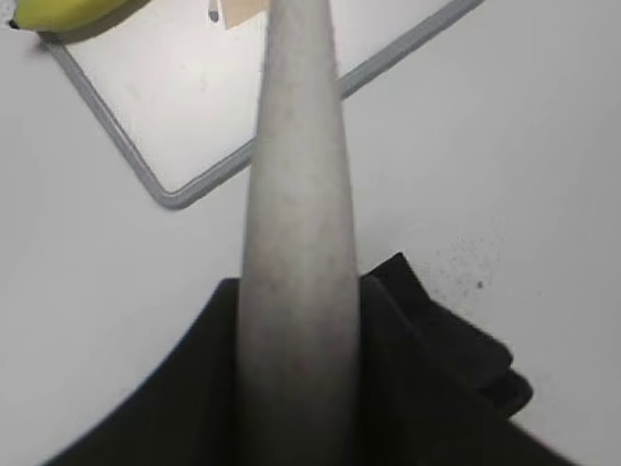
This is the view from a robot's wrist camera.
Q: Give an estimate of the distance between the spot at pixel (455,186) and the spot at pixel (408,385). (in m) Answer in JSON.
A: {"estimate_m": 0.286}
Q: distance from the spot at pixel (562,167) to the spot at pixel (344,379) (m)? Answer in JSON.
A: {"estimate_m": 0.305}
Q: What is the distance between the camera and the spot at pixel (562,167) (m)? Answer in JSON.
A: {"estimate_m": 0.359}
